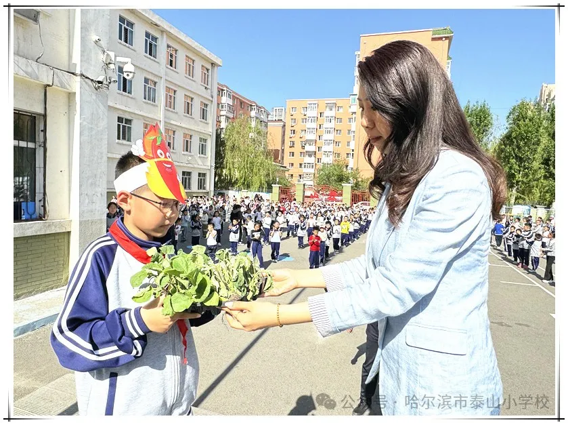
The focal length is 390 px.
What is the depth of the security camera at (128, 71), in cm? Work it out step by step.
Endpoints: (129, 60), (129, 80)
Physical size ≈ 40.9 cm
Size in the image = 80 − 60 = 20 px
Distance = focal length × physical size / size in the image = 390 × 40.9 / 20 = 797.5 cm
